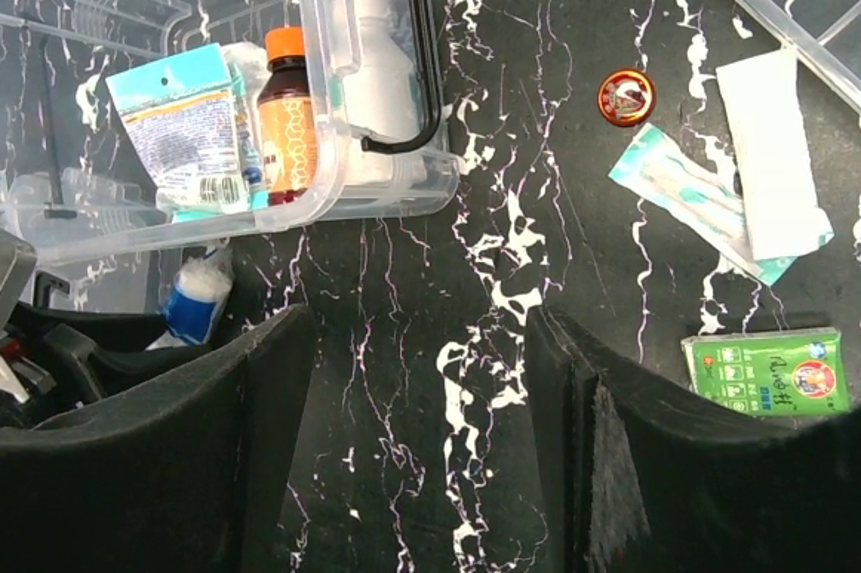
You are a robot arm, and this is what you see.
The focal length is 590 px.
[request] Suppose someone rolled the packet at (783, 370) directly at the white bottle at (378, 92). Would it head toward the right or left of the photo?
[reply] Left
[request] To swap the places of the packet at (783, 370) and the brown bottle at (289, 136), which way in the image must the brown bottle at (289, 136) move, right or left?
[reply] Right
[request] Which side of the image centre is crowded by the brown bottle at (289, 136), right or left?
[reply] Left
